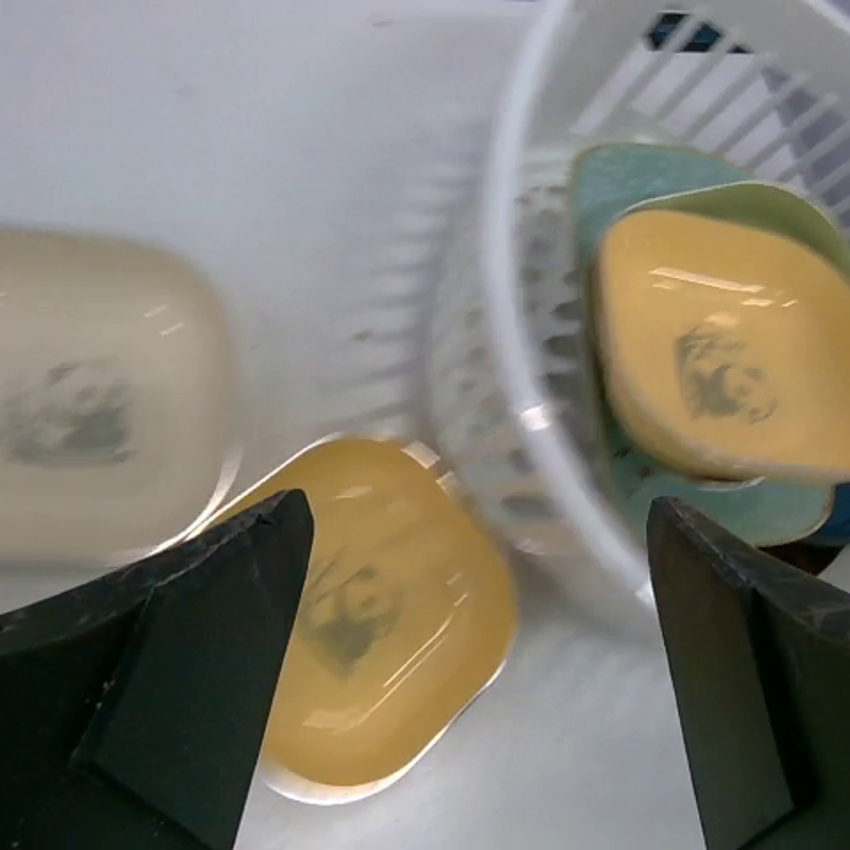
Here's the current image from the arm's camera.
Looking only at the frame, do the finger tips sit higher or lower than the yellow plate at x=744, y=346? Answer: In the frame, the finger tips appear lower than the yellow plate at x=744, y=346.
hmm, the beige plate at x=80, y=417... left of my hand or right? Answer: From what I can see, left.
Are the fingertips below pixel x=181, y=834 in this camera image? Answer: No.
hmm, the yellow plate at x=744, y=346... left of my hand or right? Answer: From what I can see, right.
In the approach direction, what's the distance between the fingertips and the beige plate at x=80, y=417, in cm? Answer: 12.2 cm along the approach axis.
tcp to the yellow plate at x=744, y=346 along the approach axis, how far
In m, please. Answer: 0.150 m forward.
